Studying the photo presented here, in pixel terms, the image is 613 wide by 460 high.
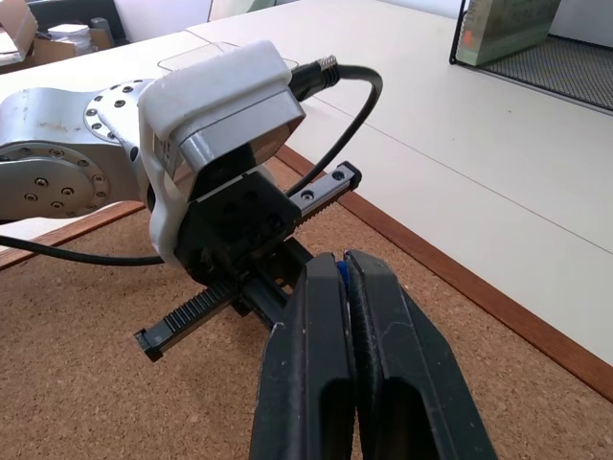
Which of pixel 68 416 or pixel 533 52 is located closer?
pixel 68 416

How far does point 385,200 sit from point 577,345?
0.537 feet

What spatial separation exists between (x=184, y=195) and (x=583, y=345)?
0.757ft

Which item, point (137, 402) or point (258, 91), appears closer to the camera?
point (258, 91)

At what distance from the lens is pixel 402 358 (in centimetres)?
6.1

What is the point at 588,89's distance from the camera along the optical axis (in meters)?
0.438

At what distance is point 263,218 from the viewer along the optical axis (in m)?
0.149

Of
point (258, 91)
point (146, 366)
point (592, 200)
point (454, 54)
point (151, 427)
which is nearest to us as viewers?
point (258, 91)

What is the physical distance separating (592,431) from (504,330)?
56 millimetres

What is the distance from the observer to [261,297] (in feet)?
0.498

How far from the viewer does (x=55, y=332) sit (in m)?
0.219

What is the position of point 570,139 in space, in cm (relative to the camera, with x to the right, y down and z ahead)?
(26.7, -9.1, 37.2)

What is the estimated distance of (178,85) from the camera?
10.2 cm

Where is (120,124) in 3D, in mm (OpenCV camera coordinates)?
(-88, -52, 180)

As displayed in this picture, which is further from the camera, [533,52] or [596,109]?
[533,52]

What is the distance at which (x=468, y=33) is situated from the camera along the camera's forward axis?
490 millimetres

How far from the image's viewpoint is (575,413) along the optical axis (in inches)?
6.93

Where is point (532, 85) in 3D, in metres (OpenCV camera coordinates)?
(0.282, -0.178, 0.457)

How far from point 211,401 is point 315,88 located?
156 millimetres

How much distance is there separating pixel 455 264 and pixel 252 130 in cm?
18.2

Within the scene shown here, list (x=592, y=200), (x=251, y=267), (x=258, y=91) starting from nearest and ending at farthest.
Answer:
(x=258, y=91) < (x=251, y=267) < (x=592, y=200)

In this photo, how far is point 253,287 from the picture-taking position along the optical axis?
154mm

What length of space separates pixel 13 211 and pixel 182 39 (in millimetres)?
548
